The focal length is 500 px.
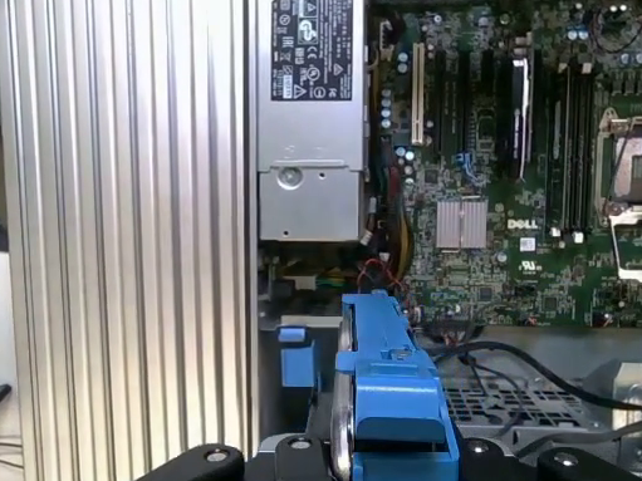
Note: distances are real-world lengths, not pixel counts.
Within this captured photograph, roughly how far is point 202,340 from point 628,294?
41.2 centimetres

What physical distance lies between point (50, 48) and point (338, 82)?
0.36 m

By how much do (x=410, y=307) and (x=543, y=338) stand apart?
0.436 feet

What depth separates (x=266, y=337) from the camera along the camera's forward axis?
33.7cm

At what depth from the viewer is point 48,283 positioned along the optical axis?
0.53 m

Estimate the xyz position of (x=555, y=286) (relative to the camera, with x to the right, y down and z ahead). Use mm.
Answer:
(215, 43, 447)

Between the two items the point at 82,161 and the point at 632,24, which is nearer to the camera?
the point at 632,24

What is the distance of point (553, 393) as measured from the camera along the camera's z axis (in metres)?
0.44

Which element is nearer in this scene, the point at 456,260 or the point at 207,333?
the point at 456,260

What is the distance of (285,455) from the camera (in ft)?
0.33

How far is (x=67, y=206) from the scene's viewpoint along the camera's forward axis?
20.46 inches

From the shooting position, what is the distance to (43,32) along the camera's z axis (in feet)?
1.68

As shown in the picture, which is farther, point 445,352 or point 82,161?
point 82,161

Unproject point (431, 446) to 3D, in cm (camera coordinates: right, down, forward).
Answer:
(2.3, 4.2, 10.0)

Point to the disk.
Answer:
(388, 357)

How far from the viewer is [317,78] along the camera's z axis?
0.32 meters

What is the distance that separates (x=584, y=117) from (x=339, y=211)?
0.871 ft

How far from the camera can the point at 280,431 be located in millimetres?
397
